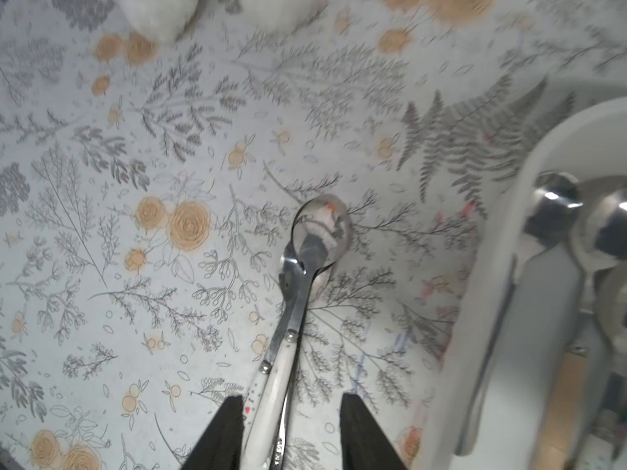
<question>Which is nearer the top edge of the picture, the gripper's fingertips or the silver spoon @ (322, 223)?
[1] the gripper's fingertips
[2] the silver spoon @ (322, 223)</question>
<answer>[2] the silver spoon @ (322, 223)</answer>
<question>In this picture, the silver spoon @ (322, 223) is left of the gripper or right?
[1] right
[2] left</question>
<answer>[1] right</answer>
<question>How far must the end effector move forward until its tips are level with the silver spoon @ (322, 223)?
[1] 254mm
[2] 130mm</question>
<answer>[2] 130mm</answer>
